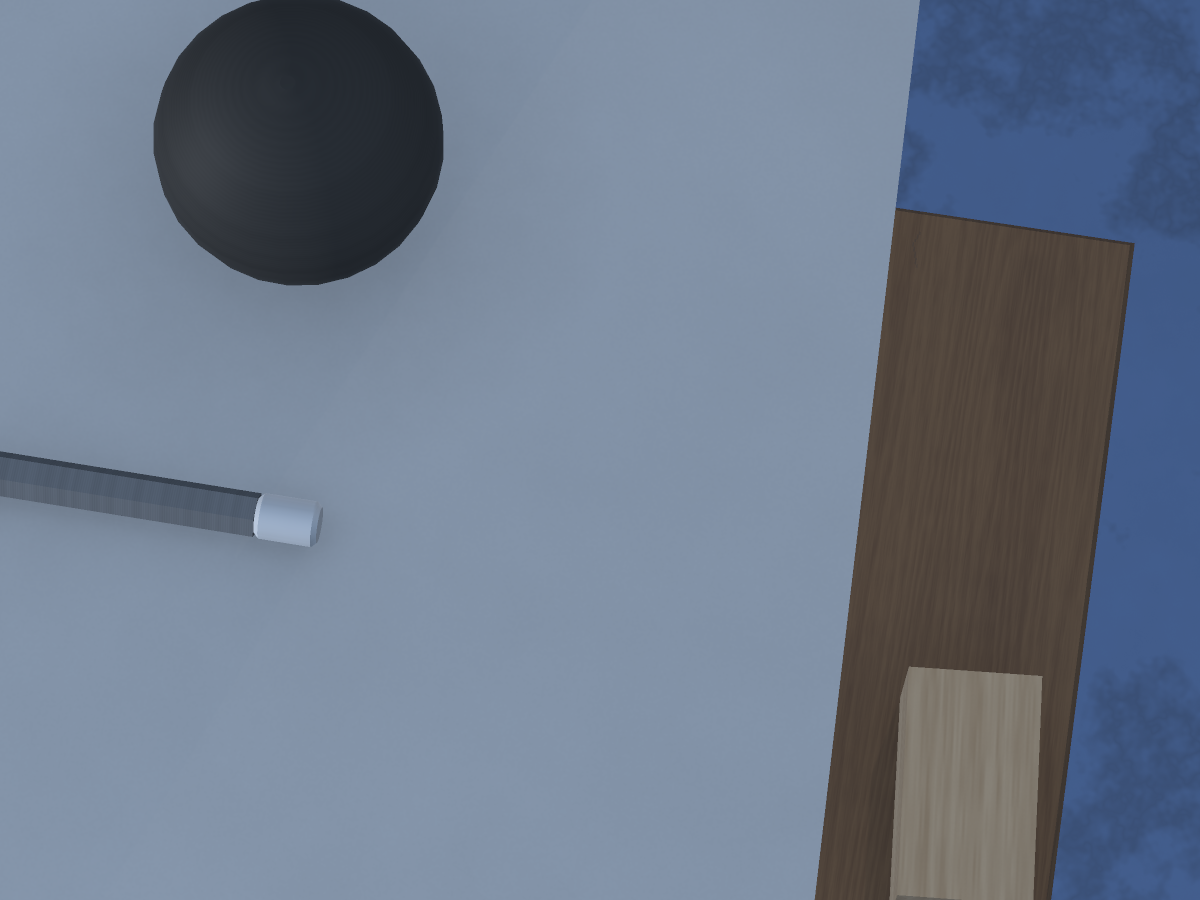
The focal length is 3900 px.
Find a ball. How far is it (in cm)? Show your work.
Position in the image: (298, 140)
Endpoints: (154, 143), (442, 143)
Span in pixels = 442 − 154 = 288 px
Physical span ≈ 5.5 cm
Depth = focal length × physical span / span in pixels = 3900 × 5.5 / 288 = 74.5 cm
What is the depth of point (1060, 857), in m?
2.358
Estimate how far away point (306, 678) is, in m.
0.760
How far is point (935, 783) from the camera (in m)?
1.438
